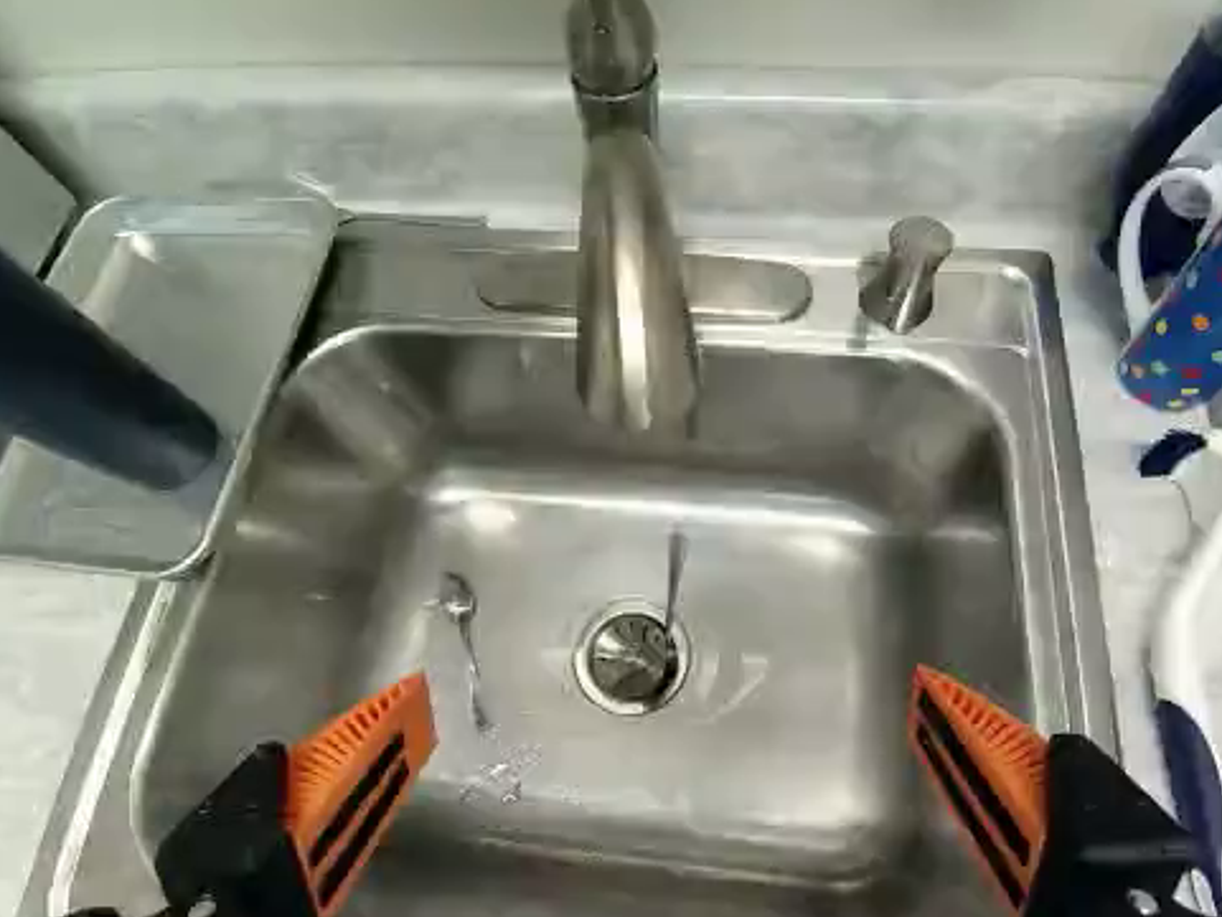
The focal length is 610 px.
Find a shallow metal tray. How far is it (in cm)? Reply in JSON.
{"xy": [151, 522], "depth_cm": 42.8}
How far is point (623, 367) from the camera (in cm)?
23.0
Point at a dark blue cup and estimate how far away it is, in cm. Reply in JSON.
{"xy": [19, 349], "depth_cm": 31.0}
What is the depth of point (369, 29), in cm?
41.4
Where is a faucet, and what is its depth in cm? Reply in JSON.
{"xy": [631, 295], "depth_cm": 22.5}
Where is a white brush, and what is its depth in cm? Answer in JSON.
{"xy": [1202, 577], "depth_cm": 34.1}
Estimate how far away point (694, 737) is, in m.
0.56
